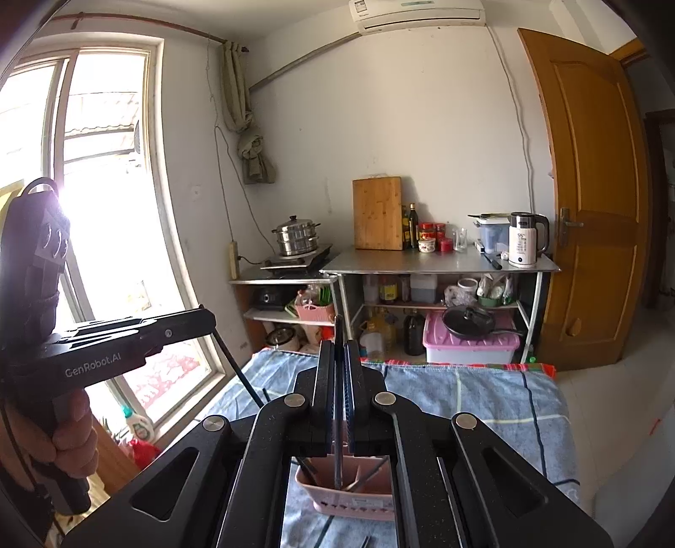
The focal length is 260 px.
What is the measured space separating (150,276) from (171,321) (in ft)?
12.96

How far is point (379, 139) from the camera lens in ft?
4.58

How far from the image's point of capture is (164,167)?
1.08 m

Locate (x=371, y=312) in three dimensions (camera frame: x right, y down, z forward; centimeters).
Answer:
(22.6, 18.6, 163.3)

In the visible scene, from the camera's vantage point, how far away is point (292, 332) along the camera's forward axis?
171.3 centimetres

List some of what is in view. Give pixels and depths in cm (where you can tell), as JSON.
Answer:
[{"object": "pink holder", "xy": [350, 502], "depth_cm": 24.4}, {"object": "thin black chopstick", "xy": [338, 460]}]

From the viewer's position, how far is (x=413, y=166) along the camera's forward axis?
138.4 cm

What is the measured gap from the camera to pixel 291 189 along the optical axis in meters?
1.72

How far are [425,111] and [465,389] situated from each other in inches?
58.17

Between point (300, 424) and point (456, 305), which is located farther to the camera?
point (456, 305)

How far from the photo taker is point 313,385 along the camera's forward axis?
0.09m

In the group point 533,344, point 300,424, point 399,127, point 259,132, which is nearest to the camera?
point 300,424

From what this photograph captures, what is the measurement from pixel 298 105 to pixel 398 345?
1.77m

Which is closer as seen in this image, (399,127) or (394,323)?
(399,127)

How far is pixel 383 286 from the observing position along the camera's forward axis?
157.3 cm

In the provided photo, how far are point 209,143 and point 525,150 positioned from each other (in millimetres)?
1910

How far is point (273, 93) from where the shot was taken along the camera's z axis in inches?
58.10

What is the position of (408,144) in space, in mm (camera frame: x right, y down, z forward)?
(430, -822, 1345)
